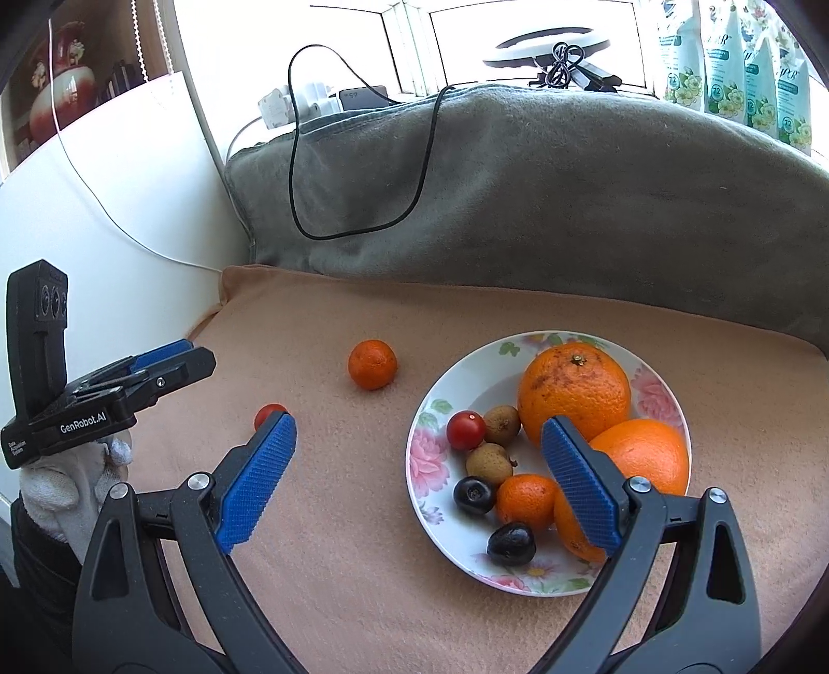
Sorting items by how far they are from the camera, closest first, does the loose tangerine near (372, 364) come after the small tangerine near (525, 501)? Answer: yes
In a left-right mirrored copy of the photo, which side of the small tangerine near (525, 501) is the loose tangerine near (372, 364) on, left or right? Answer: right
